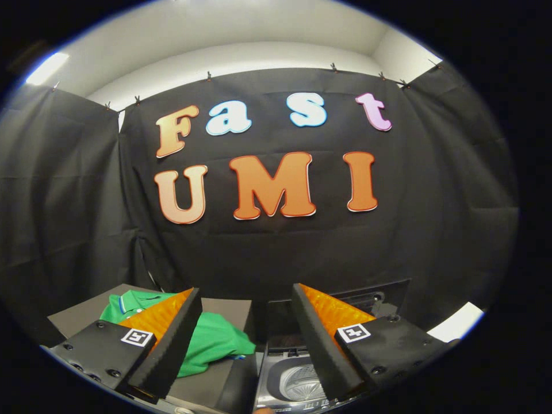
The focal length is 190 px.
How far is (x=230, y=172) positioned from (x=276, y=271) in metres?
0.602

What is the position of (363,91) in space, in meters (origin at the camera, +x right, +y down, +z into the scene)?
(0.599, -0.824, 0.836)

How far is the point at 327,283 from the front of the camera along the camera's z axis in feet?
2.845

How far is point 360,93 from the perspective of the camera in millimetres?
836

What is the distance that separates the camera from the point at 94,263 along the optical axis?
0.501 meters

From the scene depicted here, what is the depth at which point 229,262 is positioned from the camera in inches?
34.84

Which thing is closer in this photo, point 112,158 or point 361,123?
point 112,158

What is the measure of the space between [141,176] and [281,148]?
78.8 centimetres

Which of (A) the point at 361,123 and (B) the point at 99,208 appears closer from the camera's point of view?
(B) the point at 99,208

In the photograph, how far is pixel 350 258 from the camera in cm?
86.3

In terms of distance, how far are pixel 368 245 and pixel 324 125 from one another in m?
0.734

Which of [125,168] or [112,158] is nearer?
[112,158]

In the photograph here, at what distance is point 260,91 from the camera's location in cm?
84.5

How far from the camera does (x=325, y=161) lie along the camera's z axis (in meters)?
0.853

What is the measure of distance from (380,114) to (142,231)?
1617 millimetres

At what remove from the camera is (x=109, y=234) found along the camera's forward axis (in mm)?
634

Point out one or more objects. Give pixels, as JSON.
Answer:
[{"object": "white ceiling", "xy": [241, 34]}]

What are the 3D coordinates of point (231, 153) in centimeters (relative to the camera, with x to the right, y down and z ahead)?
(-21.0, -30.0, 85.2)
